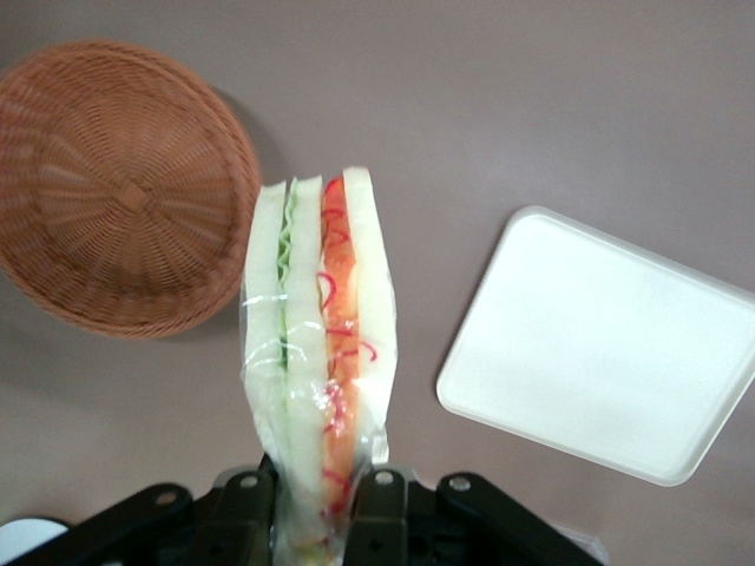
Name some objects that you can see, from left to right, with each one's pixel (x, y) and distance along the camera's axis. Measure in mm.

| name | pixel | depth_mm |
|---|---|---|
| brown wicker basket | [129, 190] | 490 |
| white rectangular tray | [580, 340] | 567 |

